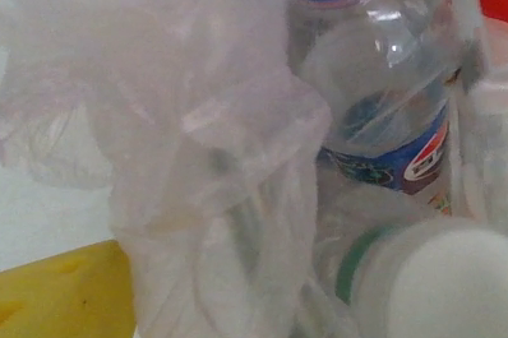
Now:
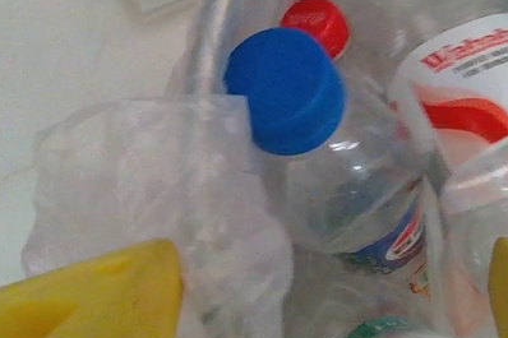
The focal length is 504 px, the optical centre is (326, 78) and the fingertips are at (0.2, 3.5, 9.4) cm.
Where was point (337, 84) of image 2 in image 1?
out of view
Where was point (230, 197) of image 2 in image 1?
[249, 15]
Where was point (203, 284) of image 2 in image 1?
[212, 117]
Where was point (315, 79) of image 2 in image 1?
out of view
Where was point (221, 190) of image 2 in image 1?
out of view
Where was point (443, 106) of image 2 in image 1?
out of view
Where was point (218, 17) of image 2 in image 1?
out of view
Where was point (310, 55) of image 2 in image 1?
out of view
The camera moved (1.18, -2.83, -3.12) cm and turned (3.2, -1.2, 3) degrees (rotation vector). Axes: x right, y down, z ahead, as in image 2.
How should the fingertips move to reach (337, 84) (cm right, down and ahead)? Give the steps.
Same point in image 1: out of view, so can't triangulate
Depth ~ 13.4 cm
Right of the camera = (x - centre x) * depth / focal length = (337 - 326) * 13.4 / 504 = 0.3 cm
Down from the camera = (y - centre y) * depth / focal length = (84 - 78) * 13.4 / 504 = 0.2 cm
Offset = (right, down, depth) - fingertips = (0.3, 0.2, 13.4) - (0.2, 3.5, 9.4) = (0.1, -3.3, 4.0) cm
Would closing now pinch that exact spot? no
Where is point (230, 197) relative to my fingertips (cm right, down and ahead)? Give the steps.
Same point in image 1: (249, 15)
Lens distortion: small
Corrected for the turn = (249, 15) rotated by (-3.2, 1.2, -3) degrees = (258, 47)
Parallax in y = 47 - 197 = -150 px
Pixels from centre = 47 - 78 = -31 px
Depth = (focal length * move down - pixels from centre * move ahead) / parallax = (504 * (-2.83) - (-31) * (-3.12)) / (-150) = (-1426.32 - 96.72) / (-150) = -1523.04 / (-150) = 10.2 cm
Right of the camera = (x - centre x) * depth / focal length = (230 - 326) * 10.2 / 504 = -1.9 cm
Down from the camera = (y - centre y) * depth / focal length = (197 - 78) * 10.2 / 504 = 2.4 cm
Offset = (right, down, depth) - fingertips = (-1.9, 2.4, 10.2) - (0.2, 3.5, 9.4) = (-2.1, -1.1, 0.8) cm
Would closing now pinch that exact spot? maybe
